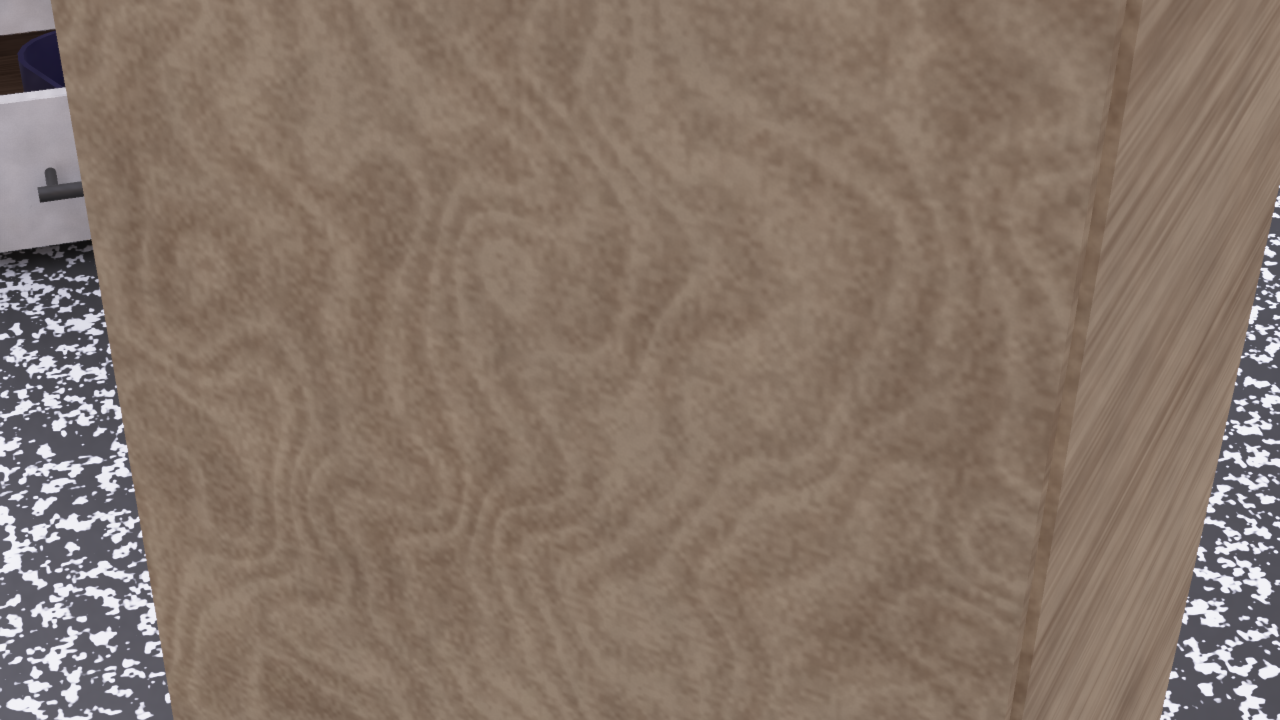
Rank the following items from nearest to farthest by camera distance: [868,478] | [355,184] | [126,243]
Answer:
[868,478] → [355,184] → [126,243]

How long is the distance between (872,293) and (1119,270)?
0.06m

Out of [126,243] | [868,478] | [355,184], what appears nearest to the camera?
[868,478]

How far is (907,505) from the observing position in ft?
1.76

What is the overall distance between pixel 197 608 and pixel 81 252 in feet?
2.65

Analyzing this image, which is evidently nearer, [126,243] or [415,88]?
[415,88]

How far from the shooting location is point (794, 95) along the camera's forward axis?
0.49 m

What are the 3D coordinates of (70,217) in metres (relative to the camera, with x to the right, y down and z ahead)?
(-0.409, -0.102, 1.435)

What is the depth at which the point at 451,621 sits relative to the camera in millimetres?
654

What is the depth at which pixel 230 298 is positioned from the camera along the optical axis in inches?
24.59

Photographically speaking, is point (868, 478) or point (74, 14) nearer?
point (868, 478)

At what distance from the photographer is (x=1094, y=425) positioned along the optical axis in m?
0.54

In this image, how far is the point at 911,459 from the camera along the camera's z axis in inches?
20.77

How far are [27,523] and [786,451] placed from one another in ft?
2.59

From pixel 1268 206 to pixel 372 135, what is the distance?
0.36 meters

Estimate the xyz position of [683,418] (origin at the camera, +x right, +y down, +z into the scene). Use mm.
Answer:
(12, 16, 559)

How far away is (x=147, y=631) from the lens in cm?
113.8

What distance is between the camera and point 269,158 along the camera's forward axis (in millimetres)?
585

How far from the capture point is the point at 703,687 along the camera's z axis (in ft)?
2.01

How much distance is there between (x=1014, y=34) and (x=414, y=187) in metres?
0.19

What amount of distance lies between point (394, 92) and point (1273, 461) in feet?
2.89

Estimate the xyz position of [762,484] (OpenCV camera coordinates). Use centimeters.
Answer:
(3.4, 3.5, 55.7)
